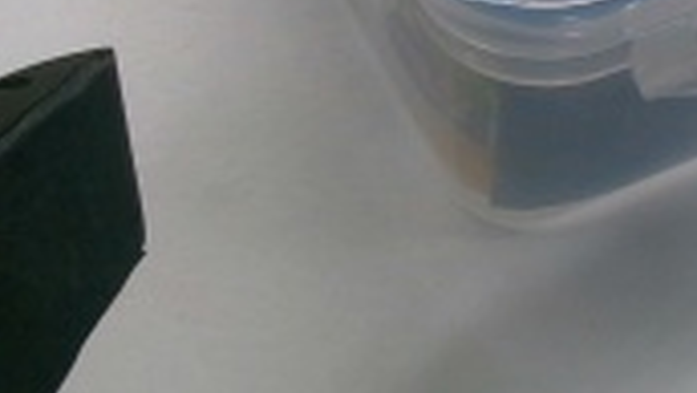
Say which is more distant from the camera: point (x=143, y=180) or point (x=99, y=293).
point (x=143, y=180)

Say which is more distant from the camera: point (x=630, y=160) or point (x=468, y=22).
point (x=630, y=160)

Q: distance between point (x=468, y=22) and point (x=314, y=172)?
approximately 69 millimetres

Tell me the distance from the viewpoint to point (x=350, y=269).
approximately 163 millimetres

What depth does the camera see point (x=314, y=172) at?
approximately 174 millimetres

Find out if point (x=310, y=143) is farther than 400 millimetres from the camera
no

